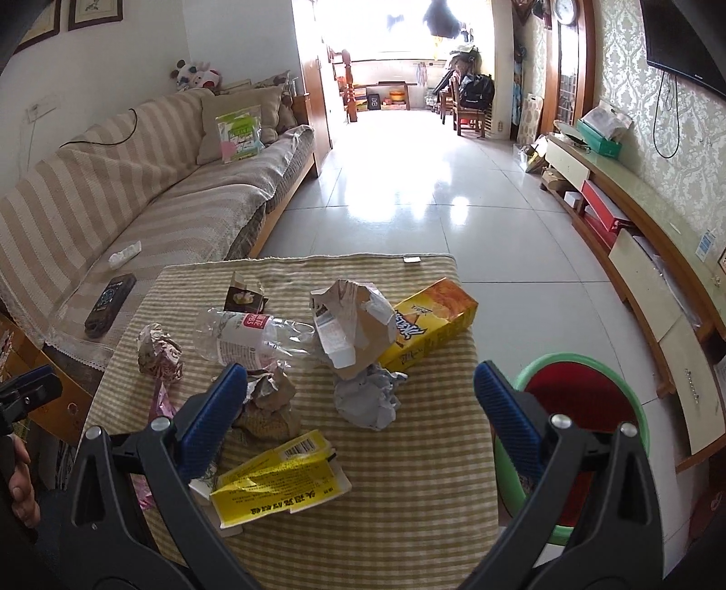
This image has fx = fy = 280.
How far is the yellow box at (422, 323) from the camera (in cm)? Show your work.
Physical size ≈ 6.3 cm
Edge pixels: (406, 299), (438, 347)
Size in pixels = √((438 - 406)² + (347 - 299)²) = 58 px
Depth = focal length · physical size / size in pixels = 280 · 6.3 / 58 = 30.4 cm
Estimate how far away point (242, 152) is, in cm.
113.8
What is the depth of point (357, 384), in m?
0.222
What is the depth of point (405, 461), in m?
0.216
